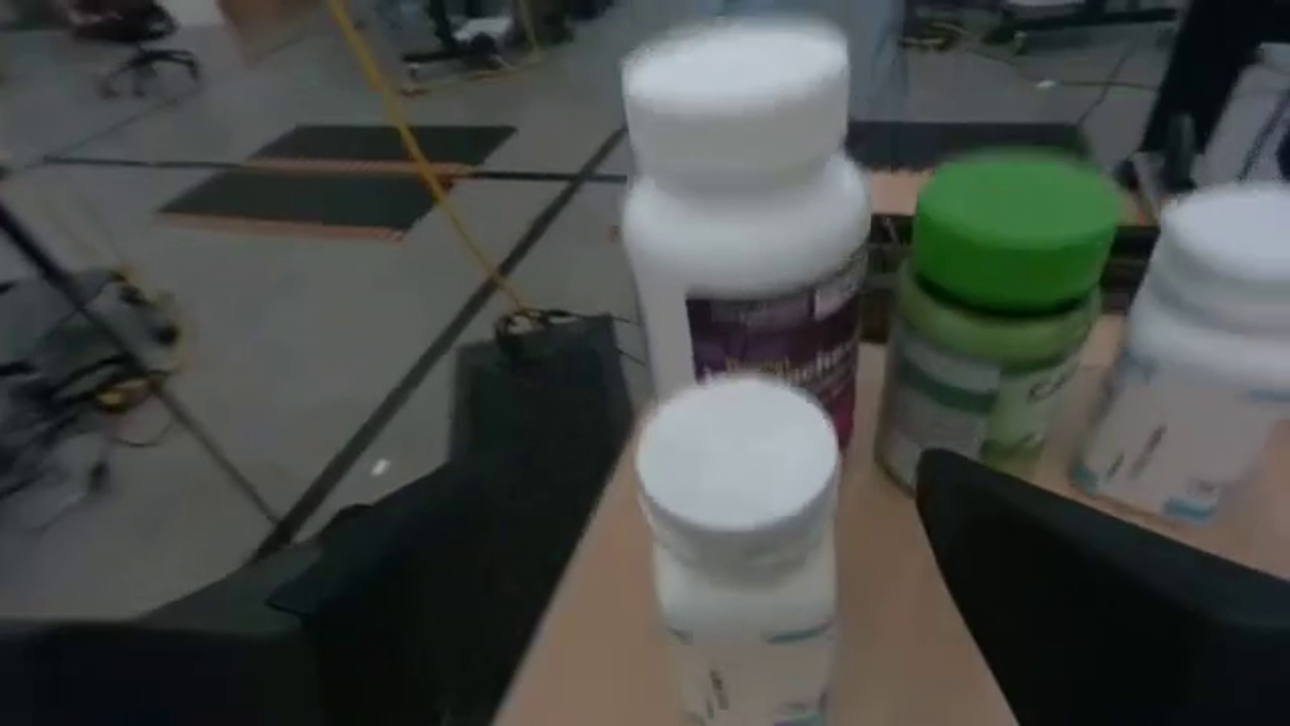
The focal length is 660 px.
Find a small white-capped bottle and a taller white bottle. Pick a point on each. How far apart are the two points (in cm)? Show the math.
Small white-capped bottle: pixel (736, 529), depth ≈ 11.3 cm
Taller white bottle: pixel (750, 222), depth ≈ 14.6 cm
Offset across the image ≈ 6.1 cm
Depth offset = 14.6 − 11.3 = 3.3 cm
Total distance = √(offset across the image² + depth offset²) = √(6.1² + 3.3²) = 6.9 cm
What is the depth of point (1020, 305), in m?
0.151
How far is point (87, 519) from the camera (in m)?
1.567
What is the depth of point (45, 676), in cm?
3.7
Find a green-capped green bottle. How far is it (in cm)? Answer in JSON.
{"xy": [1000, 321], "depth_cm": 15.5}
